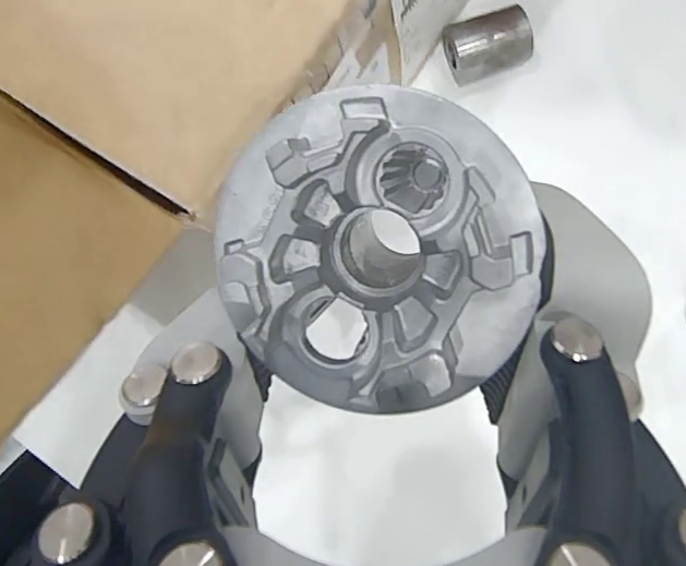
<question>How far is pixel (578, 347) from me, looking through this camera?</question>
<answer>8.1 centimeters, roughly.</answer>
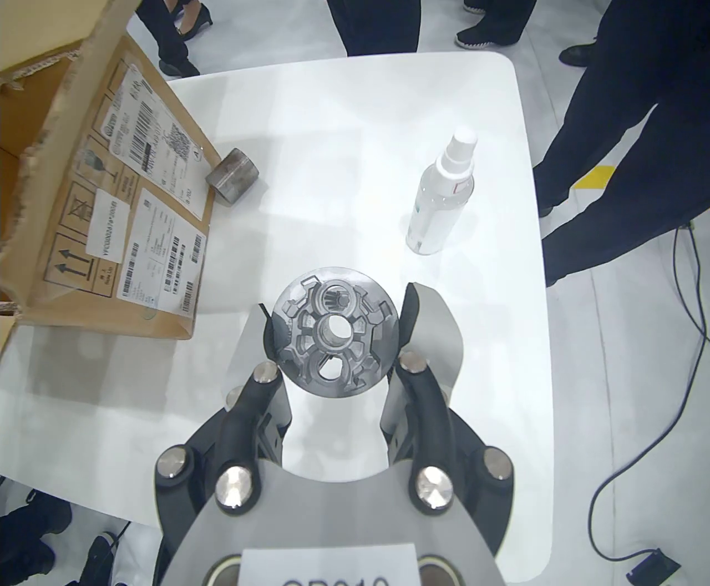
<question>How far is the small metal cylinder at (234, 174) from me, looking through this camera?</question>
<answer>28.8 centimeters, roughly.</answer>
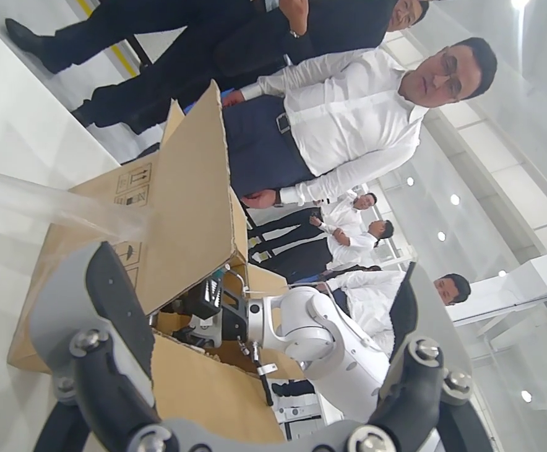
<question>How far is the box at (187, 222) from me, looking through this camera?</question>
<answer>25.0 centimeters, roughly.</answer>
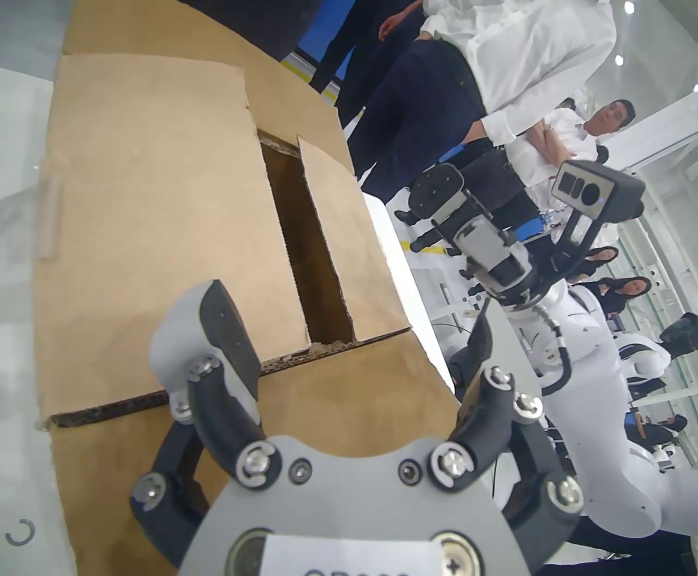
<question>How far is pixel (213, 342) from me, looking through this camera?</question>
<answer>8.3 centimeters, roughly.</answer>
